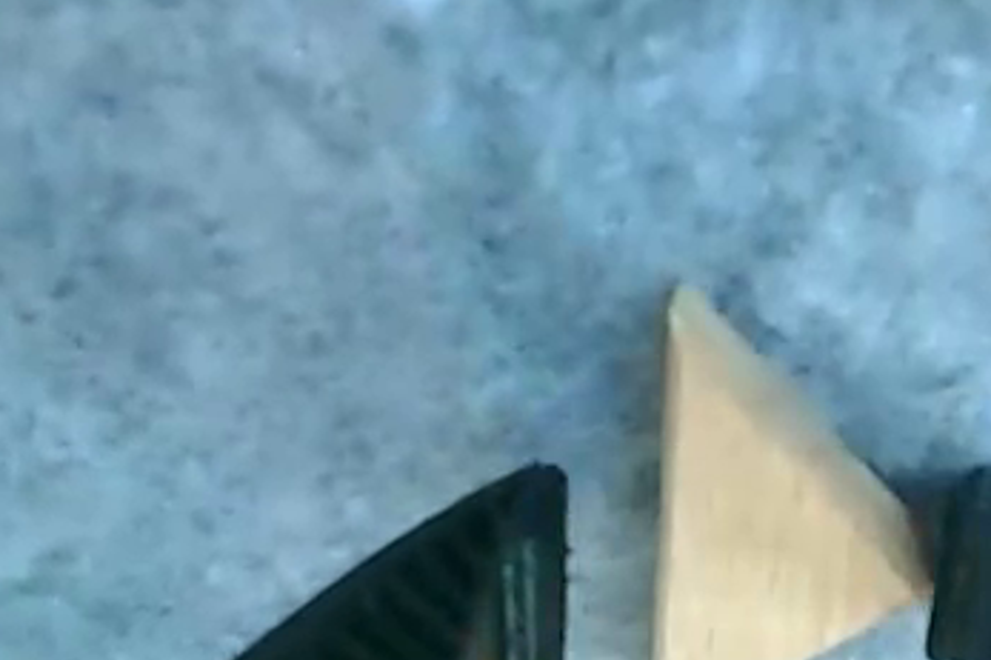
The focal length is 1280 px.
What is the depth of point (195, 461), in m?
0.12
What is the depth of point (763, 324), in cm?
11.1
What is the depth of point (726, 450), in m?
0.11
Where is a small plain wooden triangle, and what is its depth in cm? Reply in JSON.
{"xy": [789, 550], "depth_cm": 10.9}
